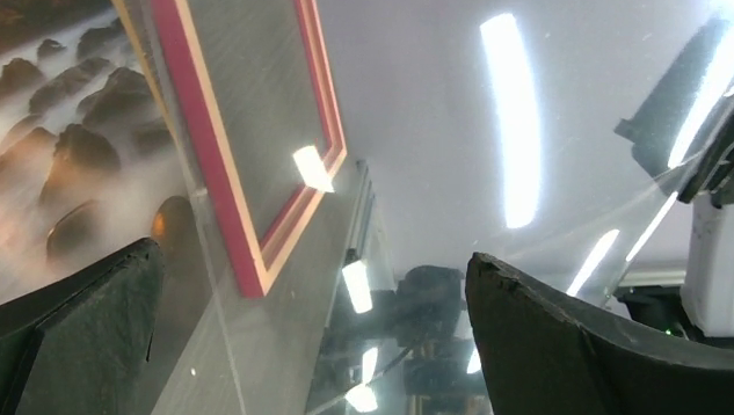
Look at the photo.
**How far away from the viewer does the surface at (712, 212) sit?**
0.488 m

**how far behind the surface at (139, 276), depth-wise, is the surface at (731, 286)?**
0.406 m

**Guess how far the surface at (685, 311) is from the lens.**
0.591 m

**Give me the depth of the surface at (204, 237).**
0.346 m

